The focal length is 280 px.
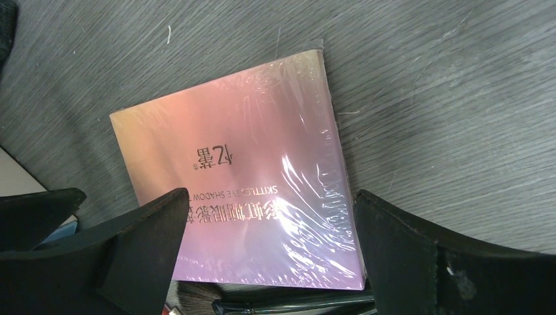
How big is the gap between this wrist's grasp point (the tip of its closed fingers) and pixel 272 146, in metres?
0.036

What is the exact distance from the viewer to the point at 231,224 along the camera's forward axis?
203mm

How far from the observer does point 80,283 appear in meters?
0.067

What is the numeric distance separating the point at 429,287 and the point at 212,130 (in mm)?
149

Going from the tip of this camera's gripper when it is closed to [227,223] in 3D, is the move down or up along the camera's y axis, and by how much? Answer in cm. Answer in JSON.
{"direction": "down", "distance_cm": 2.7}

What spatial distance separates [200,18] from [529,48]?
0.178 meters

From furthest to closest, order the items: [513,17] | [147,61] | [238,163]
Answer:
1. [147,61]
2. [238,163]
3. [513,17]

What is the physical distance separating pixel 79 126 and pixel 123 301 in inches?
8.96

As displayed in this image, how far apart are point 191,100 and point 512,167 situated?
0.186 meters

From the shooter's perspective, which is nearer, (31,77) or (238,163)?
(238,163)

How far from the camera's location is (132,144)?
22.1 centimetres

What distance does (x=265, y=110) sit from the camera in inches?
6.63

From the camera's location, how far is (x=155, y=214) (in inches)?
4.32

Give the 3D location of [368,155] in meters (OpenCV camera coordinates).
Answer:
(0.055, -0.003, 0.166)

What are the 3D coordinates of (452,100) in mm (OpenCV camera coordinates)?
(90, -31, 143)

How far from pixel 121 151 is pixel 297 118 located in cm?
15.2

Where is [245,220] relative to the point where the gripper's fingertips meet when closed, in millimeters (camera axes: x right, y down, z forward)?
(-17, 23, 47)

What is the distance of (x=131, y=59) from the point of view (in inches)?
8.41

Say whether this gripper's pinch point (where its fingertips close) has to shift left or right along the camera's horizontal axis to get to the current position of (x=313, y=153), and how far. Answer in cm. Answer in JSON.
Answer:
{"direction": "right", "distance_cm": 2.5}

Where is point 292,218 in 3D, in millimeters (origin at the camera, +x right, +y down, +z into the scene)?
(11, 37, 182)

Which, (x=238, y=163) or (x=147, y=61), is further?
(x=147, y=61)

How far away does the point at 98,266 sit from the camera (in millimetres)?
74

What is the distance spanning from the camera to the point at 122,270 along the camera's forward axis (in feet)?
0.283

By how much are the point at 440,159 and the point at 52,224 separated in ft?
0.872

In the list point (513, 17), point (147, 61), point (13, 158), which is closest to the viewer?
point (513, 17)

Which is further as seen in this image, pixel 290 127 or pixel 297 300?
pixel 297 300

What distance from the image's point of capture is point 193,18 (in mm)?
185
